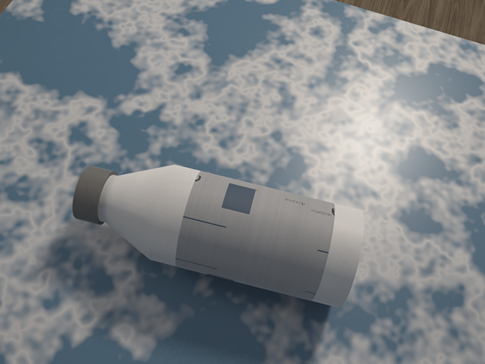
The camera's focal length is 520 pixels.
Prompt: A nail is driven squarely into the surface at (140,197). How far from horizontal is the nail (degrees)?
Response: approximately 63 degrees

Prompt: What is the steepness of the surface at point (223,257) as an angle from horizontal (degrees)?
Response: approximately 58 degrees

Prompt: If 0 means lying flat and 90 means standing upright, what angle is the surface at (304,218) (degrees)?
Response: approximately 8 degrees

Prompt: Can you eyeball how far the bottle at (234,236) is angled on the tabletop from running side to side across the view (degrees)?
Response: approximately 13 degrees

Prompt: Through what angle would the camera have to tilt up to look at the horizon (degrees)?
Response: approximately 61 degrees

